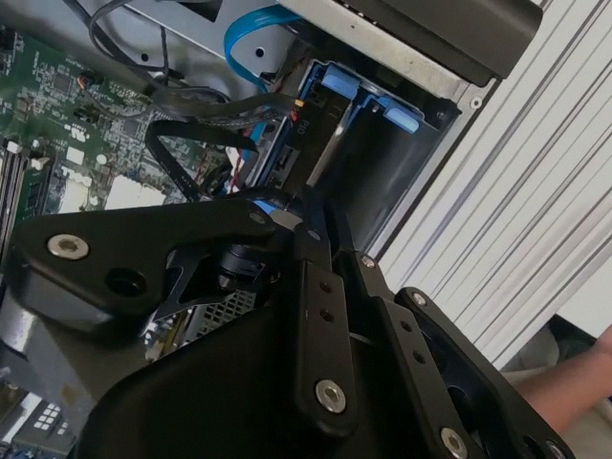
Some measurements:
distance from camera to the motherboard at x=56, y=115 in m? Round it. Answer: 0.31 m.
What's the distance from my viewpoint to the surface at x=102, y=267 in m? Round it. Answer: 0.07 m.
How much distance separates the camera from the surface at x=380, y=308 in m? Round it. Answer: 0.10 m.
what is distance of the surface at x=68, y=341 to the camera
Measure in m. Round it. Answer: 0.06 m.
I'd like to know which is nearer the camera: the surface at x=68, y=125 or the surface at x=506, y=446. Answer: The surface at x=506, y=446.
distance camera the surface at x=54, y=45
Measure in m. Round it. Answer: 0.30 m.
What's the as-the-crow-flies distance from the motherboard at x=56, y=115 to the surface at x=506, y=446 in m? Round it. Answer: 0.37 m.
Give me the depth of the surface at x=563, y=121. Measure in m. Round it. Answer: 0.32 m.
